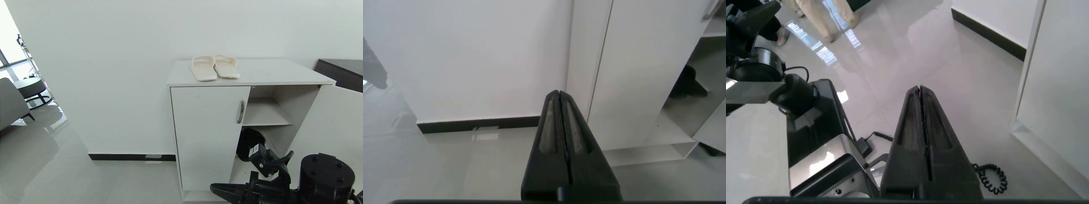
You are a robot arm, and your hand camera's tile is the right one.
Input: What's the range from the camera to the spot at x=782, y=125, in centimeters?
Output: Approx. 113.1 cm.
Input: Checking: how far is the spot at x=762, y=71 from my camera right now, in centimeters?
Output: Approx. 27.1 cm.
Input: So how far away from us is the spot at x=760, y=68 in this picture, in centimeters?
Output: Approx. 27.0 cm.
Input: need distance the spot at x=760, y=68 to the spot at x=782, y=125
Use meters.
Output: Approx. 1.042 m.
